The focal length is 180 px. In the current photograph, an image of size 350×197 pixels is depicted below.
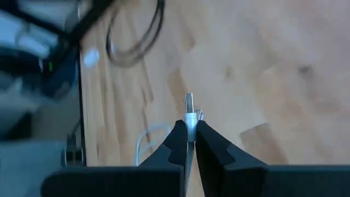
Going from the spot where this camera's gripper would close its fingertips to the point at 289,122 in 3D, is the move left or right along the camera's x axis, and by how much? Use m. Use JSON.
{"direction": "right", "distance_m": 0.136}

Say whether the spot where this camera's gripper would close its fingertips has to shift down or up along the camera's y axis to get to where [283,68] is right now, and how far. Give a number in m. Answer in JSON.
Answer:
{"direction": "up", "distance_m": 0.061}

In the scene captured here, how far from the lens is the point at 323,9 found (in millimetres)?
229

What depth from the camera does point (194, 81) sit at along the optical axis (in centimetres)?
32.3

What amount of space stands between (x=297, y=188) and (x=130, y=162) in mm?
382

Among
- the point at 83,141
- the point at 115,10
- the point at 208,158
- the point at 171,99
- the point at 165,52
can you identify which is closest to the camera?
the point at 208,158

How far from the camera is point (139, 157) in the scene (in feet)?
1.198

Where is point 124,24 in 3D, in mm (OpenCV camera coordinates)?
(-146, -210, 505)

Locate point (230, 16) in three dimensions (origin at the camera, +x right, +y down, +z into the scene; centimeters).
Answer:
(9.7, -14.2, 30.7)

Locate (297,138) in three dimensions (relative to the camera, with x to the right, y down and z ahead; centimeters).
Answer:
(15.1, 4.9, 21.8)

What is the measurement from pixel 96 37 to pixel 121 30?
14.0 centimetres

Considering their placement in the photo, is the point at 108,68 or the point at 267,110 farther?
the point at 108,68

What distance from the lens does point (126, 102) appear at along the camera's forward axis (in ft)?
1.393

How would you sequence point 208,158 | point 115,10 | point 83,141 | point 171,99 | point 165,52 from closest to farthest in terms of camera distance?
1. point 208,158
2. point 171,99
3. point 165,52
4. point 83,141
5. point 115,10

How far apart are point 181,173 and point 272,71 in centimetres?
26.1

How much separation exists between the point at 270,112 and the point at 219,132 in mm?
79

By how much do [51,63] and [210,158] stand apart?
889 mm

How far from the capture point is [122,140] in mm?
407

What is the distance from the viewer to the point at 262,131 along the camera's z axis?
9.53 inches

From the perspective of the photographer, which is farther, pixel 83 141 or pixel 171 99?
pixel 83 141

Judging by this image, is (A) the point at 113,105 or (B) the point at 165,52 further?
(A) the point at 113,105

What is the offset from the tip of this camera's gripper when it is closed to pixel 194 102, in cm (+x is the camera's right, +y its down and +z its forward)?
(2.3, -1.3, 20.6)

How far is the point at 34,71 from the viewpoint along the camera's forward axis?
0.731m

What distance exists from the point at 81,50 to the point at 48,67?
0.243 m

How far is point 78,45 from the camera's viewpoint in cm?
66.2

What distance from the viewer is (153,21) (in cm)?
42.8

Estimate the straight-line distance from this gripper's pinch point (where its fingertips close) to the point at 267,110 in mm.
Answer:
178
